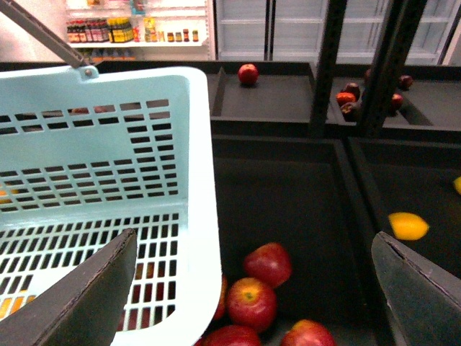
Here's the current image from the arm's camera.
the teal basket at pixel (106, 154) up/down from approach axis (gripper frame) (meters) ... 0.084 down
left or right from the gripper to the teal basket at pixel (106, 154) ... left
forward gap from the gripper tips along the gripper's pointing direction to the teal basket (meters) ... 0.243
